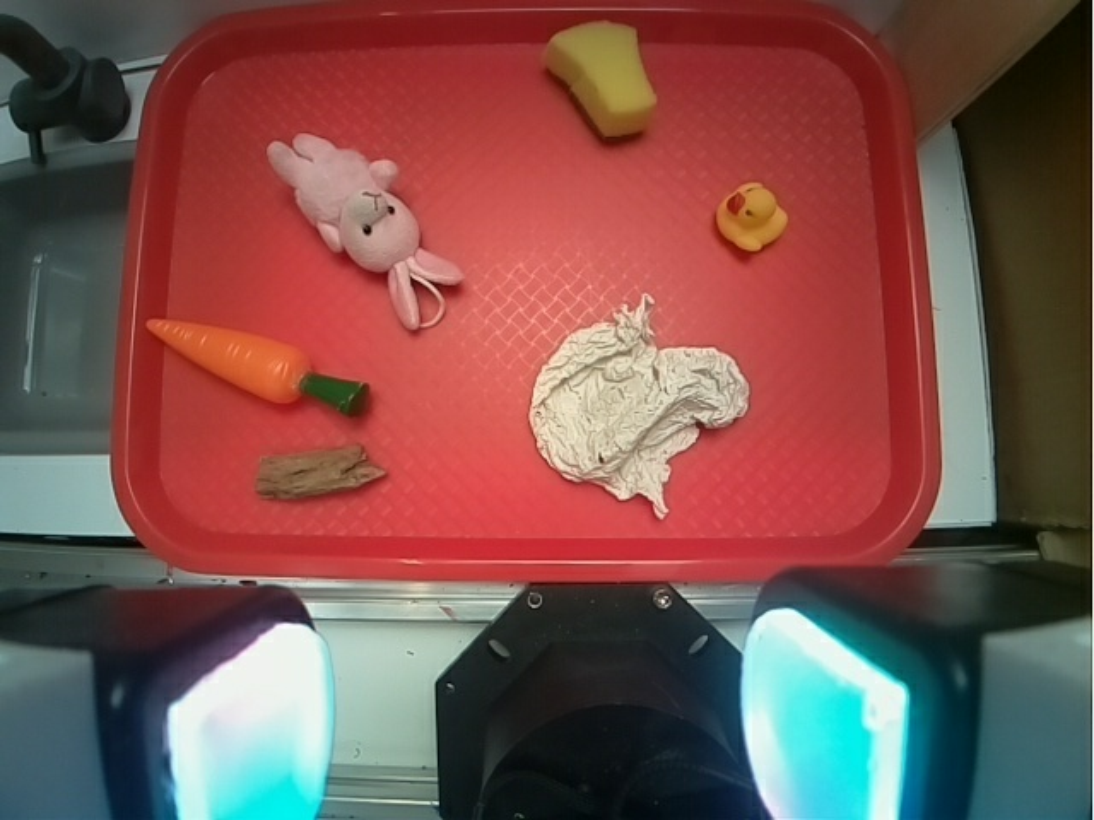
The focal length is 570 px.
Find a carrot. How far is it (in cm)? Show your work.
Location: (252, 363)
Edge pixels: (246, 391), (266, 338)
Apparent size = √((266 − 246)² + (391 − 338)²) = 57 px
True size ≈ 2.8 cm
Depth = focal length × true size / apparent size = 570 × 2.8 / 57 = 28.0 cm
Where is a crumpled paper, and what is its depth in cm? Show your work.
Location: (629, 407)
Edge pixels: (572, 481), (677, 347)
Apparent size = √((677 − 572)² + (481 − 347)²) = 170 px
True size ≈ 8.3 cm
Depth = focal length × true size / apparent size = 570 × 8.3 / 170 = 27.8 cm
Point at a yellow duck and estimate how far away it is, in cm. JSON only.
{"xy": [752, 217], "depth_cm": 27.2}
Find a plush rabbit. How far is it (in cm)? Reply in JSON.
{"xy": [359, 217], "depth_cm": 26.6}
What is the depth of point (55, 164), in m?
0.328
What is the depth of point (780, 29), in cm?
29.0
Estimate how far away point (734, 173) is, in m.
0.293
